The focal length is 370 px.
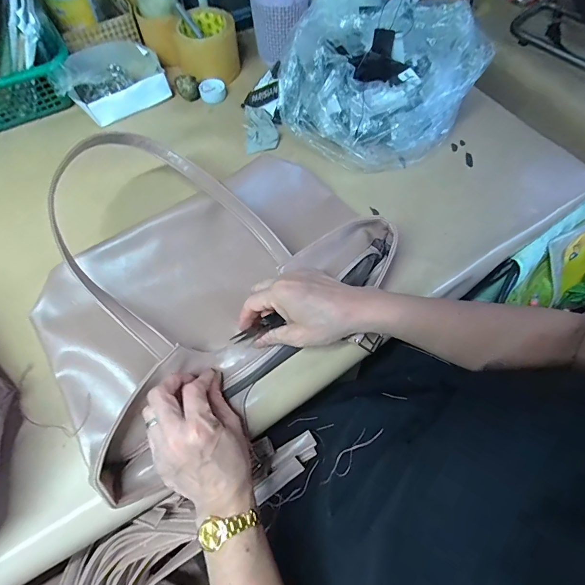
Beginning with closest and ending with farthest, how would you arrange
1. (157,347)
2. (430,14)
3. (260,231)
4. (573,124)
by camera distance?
1. (157,347)
2. (260,231)
3. (430,14)
4. (573,124)

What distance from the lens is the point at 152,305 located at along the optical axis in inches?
16.46

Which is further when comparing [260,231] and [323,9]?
[323,9]

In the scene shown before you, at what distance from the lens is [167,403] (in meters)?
0.318

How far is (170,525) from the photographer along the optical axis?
0.403m

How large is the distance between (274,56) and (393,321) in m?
0.534

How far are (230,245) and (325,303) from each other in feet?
0.524

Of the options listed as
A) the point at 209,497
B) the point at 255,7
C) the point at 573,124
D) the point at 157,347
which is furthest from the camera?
the point at 573,124

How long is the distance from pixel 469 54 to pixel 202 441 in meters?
0.576

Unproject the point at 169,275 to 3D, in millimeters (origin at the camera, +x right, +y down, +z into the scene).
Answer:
(-144, -20, 429)

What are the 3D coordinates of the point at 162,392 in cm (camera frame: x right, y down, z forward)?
(-11.3, 8.7, 32.1)

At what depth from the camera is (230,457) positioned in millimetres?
321

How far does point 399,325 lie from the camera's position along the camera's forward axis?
342 millimetres

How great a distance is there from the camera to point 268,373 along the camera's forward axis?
0.395 m

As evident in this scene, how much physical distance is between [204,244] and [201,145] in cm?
21.2

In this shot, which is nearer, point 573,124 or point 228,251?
point 228,251

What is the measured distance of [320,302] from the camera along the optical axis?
13.58 inches

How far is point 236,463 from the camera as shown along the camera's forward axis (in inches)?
12.70

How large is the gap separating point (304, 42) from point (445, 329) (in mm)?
452

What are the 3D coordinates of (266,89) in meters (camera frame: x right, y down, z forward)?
(-0.041, -0.314, 0.567)

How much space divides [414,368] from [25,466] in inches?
17.52

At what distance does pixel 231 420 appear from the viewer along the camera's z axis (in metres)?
0.351

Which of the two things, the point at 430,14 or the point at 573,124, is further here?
the point at 573,124
